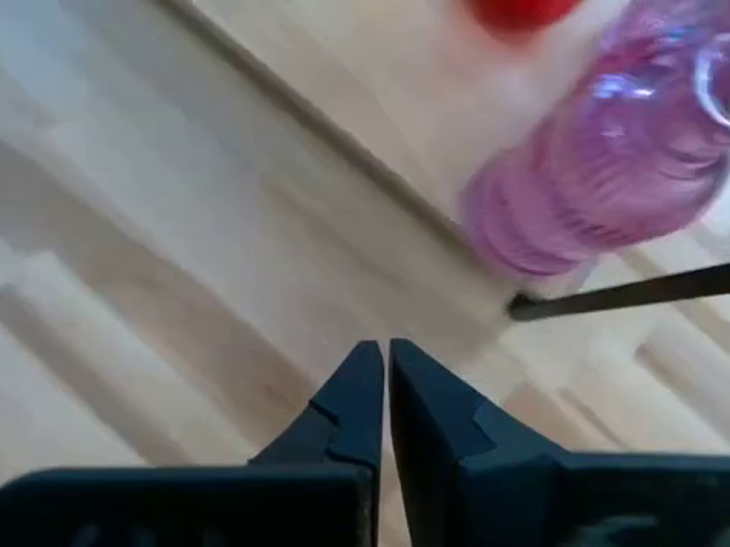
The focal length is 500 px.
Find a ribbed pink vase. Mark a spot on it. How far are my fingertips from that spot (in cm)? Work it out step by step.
Where the fingertips would meet: at (387, 360), depth ≈ 10.9 cm
Ribbed pink vase: at (611, 178), depth ≈ 16.3 cm
Forward = object depth − fingertip depth = 16.3 − 10.9 = 5.4 cm
Right of the fingertips ≈ 7.9 cm
Down from the fingertips ≈ -5.0 cm
Total distance = √(forward² + right² + down²) = √(5.4² + 7.9² + (-5.0)²) = 10.8 cm
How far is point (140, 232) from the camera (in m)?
0.275
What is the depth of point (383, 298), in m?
0.283
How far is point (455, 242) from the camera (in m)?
0.293
